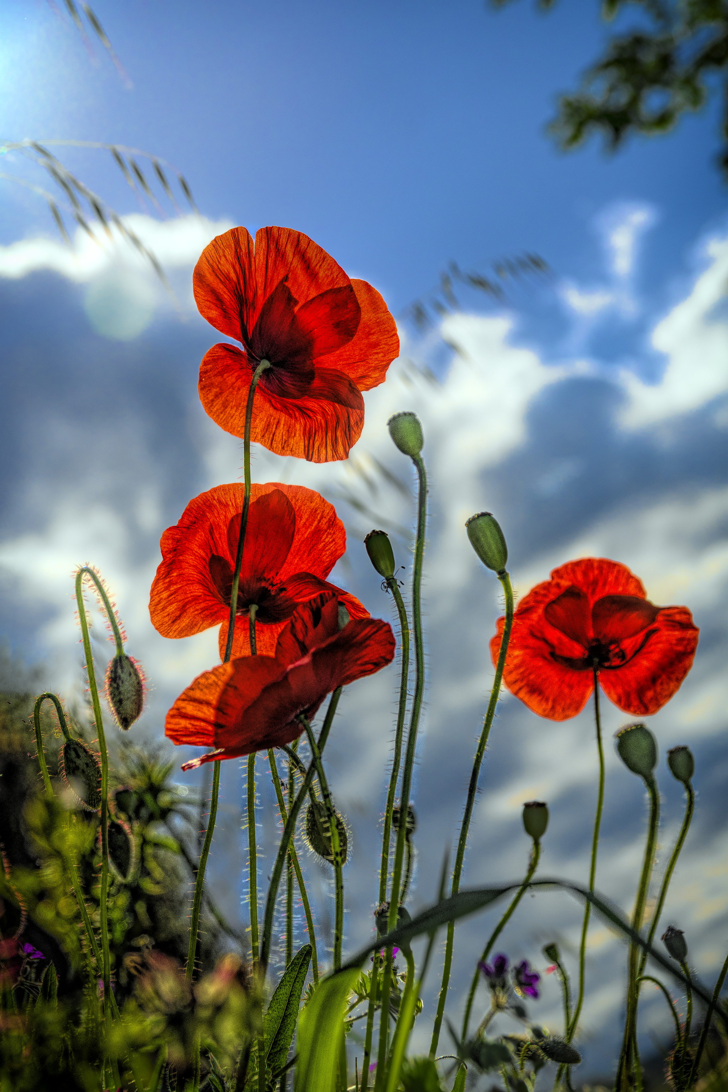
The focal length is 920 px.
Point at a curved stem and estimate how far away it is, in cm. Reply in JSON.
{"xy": [469, 799], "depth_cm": 26.1}
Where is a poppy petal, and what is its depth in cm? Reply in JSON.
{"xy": [227, 283], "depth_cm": 28.3}
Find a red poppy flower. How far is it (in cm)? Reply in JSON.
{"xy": [294, 339], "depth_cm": 28.8}
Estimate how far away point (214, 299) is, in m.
0.282
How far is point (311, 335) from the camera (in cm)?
28.8
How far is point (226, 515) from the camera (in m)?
0.291
